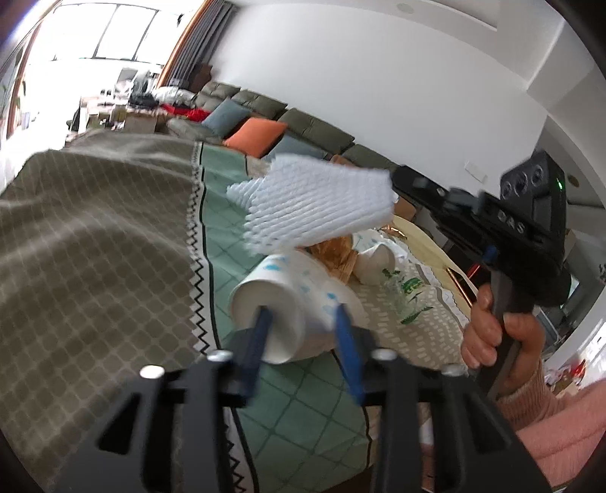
Prompt: Estimate depth: the surface at x=180, y=263. I need it in cm. Return JSON.
Response: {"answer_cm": 14.0}

Prompt: Estimate depth: the white paper cup seen at x=280, y=303. I need it in cm. Return JSON.
Response: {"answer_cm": 11.0}

Prompt: Estimate depth: the green-printed plastic bag seen at x=407, y=293. I need it in cm. Return JSON.
Response: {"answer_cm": 23.7}

Prompt: Estimate depth: the surface at x=433, y=193. I need it in cm. Return JSON.
Response: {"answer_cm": 14.1}

Prompt: Estimate depth: the surface at x=104, y=261. I need it in cm. Return JSON.
Response: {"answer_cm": 10.4}

Prompt: Estimate depth: the surface at x=491, y=291. I need it in cm. Return JSON.
Response: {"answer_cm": 13.6}

Prompt: Measure the straight-line distance from the green-printed plastic bag seen at x=407, y=293 to the surface at x=285, y=64. I need it in cm. Return JSON.
Response: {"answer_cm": 259.7}

Prompt: Which one is more distant from the lens: the surface at x=235, y=152 or the surface at x=285, y=64? Return JSON.
Response: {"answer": "surface at x=285, y=64"}

